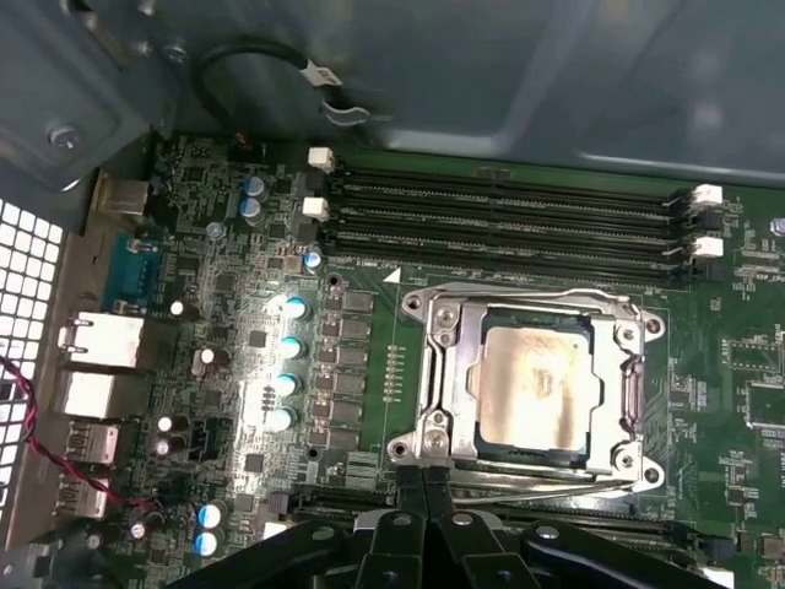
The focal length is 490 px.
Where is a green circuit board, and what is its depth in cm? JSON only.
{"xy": [715, 389], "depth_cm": 18.5}
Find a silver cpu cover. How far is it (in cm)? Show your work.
Position in the image: (532, 373)
Edge pixels: (421, 383), (642, 392)
Size in pixels = √((642 - 421)² + (392 - 383)²) = 221 px
Actual size ≈ 8.2 cm
Distance = focal length × actual size / size in pixels = 490 × 8.2 / 221 = 18.2 cm
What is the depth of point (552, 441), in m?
0.174
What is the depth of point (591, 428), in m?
0.176
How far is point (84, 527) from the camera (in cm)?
16.9
